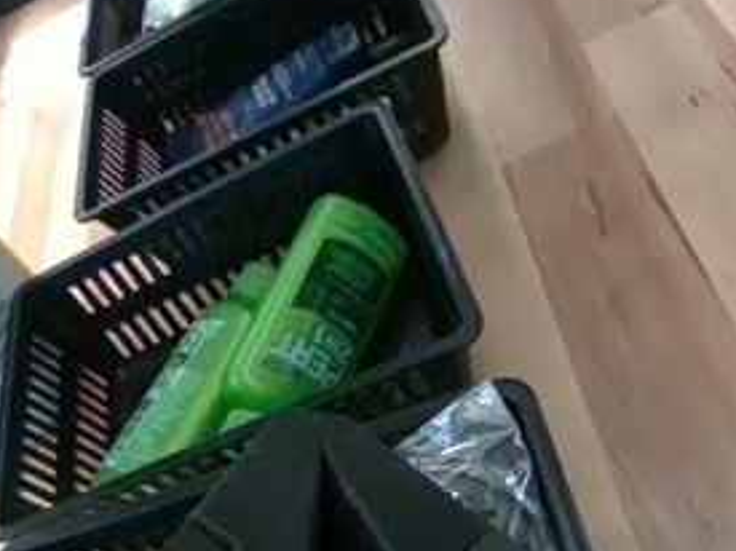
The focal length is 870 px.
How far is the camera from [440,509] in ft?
0.255

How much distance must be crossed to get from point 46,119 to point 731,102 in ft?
1.251

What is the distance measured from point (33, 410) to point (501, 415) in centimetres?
16.9

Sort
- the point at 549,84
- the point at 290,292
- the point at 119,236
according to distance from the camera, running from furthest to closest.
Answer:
the point at 549,84, the point at 119,236, the point at 290,292

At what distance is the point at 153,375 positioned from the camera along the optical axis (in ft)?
1.086

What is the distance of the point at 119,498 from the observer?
23.2 centimetres

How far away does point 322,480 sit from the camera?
0.280 feet

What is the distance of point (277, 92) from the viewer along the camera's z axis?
38.6cm

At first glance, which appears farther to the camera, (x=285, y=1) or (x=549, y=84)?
(x=285, y=1)

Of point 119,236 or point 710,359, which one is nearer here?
point 710,359

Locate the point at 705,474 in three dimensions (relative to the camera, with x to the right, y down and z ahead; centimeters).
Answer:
(8.4, 5.1, 23.2)

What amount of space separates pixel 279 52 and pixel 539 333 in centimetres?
20.4

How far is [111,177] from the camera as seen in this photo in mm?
363

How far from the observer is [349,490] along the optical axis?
81mm

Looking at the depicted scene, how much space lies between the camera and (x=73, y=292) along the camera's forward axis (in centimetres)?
31.6

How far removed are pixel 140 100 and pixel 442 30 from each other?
17.0cm

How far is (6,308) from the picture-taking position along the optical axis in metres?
0.316

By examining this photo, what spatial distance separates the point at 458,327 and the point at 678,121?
0.453 ft

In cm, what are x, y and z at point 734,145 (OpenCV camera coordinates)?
(11.4, -4.1, 29.7)

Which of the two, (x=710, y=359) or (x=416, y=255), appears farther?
(x=416, y=255)

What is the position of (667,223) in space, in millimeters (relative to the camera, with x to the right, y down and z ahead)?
(91, -16, 288)

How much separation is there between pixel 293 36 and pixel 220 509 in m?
0.359

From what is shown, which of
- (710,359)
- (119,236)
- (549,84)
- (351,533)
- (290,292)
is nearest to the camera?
(351,533)
